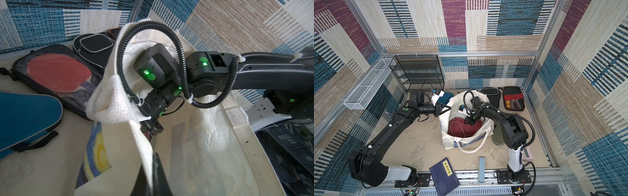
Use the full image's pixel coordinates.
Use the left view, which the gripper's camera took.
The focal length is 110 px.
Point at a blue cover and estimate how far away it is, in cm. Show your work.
Position in the image: (25, 118)
Edges: (31, 94), (31, 149)
Size in pixels = 149 − 94 = 55 px
True size ≈ 12.6 cm
Distance = focal length × true size / size in pixels = 110 × 12.6 / 55 = 25.2 cm
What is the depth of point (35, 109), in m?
0.270
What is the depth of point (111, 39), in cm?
54.2
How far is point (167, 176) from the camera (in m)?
0.267
